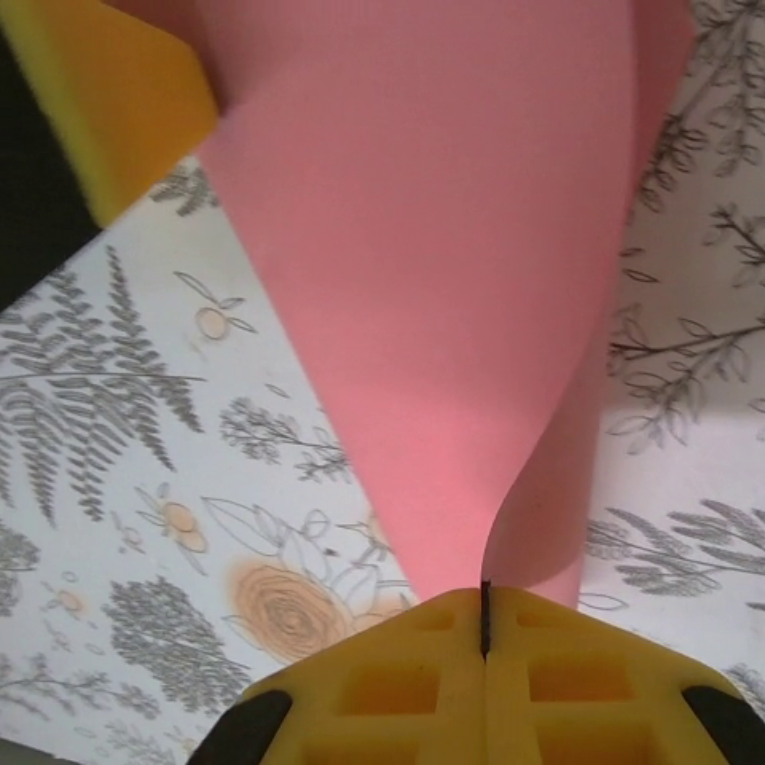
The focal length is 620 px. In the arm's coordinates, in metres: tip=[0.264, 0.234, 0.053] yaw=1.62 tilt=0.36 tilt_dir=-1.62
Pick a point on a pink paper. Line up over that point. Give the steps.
Pink paper: at (424, 166)
Going straight down, the gripper lands at: (546, 486)
Error right in the picture ≈ -0.024 m
Error up in the picture ≈ 0.062 m
Picture right, in the arm's axes = (cos(yaw), sin(yaw)) = (cos(1.62), sin(1.62)) = (-0.049, 0.999)
Picture up, in the arm's axes = (-sin(yaw), cos(yaw)) = (-0.999, -0.049)
Move = error right × picture right + error up × picture up = -0.024 × (-0.049, 0.999) + 0.062 × (-0.999, -0.049) = (-0.061, -0.027) m
Goal = tip + move = (0.264, 0.234) + (-0.061, -0.027) = (0.203, 0.207) m
Length of the move = √((-0.061)² + (-0.027)²) = 0.067 m
Lined up before the move (within 0.02 m)? 0.067 ≥ 0.02, so no
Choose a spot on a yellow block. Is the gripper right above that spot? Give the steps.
Yellow block: at (118, 86)
Going straight down, the gripper lands at: (546, 486)
Error right in the picture ≈ -0.061 m
Error up in the picture ≈ 0.075 m
Picture right, in the arm's axes = (cos(yaw), sin(yaw)) = (cos(1.62), sin(1.62)) = (-0.049, 0.999)
Picture up, in the arm's axes = (-sin(yaw), cos(yaw)) = (-0.999, -0.049)
Move = error right × picture right + error up × picture up = -0.061 × (-0.049, 0.999) + 0.075 × (-0.999, -0.049) = (-0.072, -0.065) m
Goal = tip + move = (0.264, 0.234) + (-0.072, -0.065) = (0.192, 0.169) m
Length of the move = √((-0.072)² + (-0.065)²) = 0.097 m
Lined up (within 0.02 m)? 0.097 ≥ 0.02, so no
